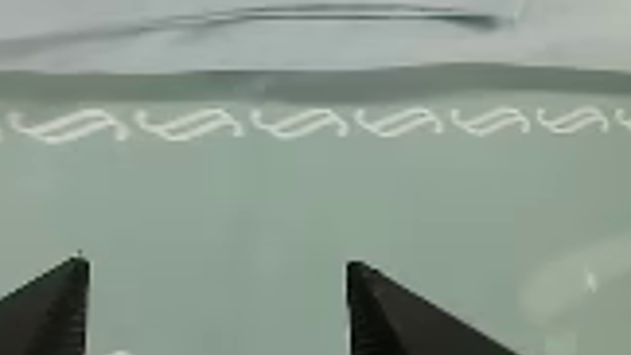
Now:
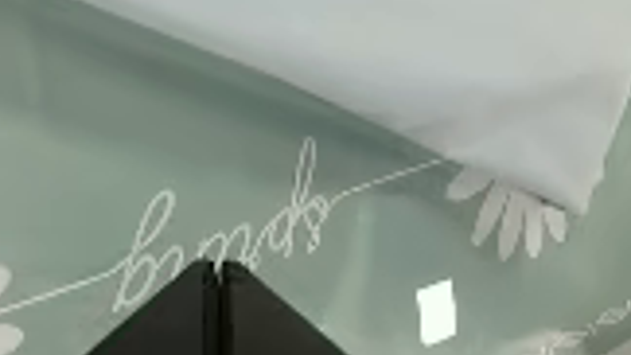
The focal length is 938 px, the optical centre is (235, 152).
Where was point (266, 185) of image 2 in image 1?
out of view
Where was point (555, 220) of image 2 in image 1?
out of view
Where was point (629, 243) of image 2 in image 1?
out of view
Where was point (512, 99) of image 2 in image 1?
out of view
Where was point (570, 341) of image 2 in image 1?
out of view
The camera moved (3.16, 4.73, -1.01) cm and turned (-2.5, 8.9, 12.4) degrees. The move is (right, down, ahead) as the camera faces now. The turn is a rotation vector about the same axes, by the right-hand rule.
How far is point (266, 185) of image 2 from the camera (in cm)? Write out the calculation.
Match in image 1: out of view, so can't triangulate
Estimated depth ≈ 34.3 cm
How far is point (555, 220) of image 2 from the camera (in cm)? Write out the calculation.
Match in image 1: out of view, so can't triangulate
Estimated depth ≈ 43.9 cm
